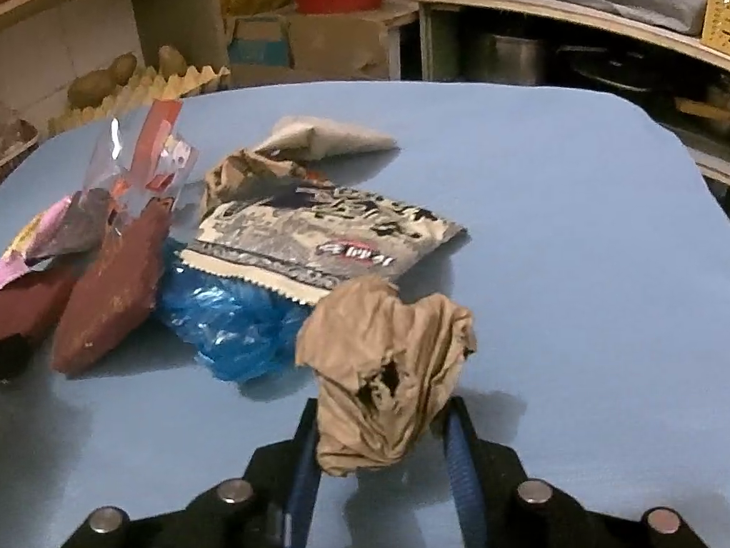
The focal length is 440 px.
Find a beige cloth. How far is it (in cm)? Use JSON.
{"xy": [386, 361], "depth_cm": 9.6}
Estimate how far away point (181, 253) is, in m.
0.168
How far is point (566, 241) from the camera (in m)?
0.227
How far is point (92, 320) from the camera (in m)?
0.151
